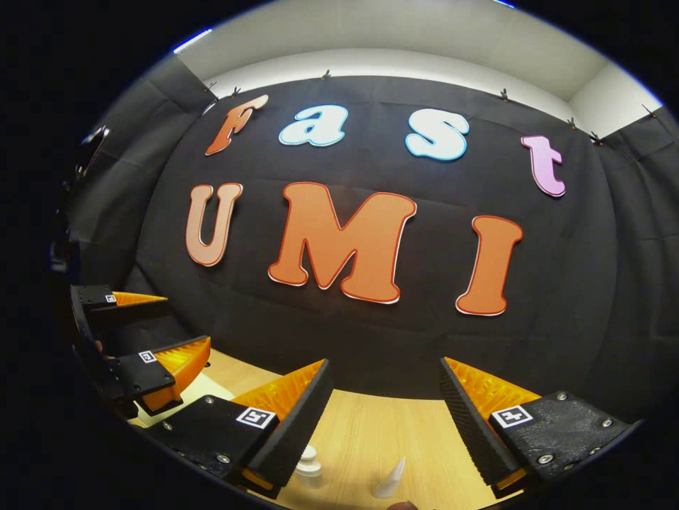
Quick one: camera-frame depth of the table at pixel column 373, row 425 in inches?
16.8

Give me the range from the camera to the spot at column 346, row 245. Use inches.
21.8

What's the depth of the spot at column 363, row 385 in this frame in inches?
22.3

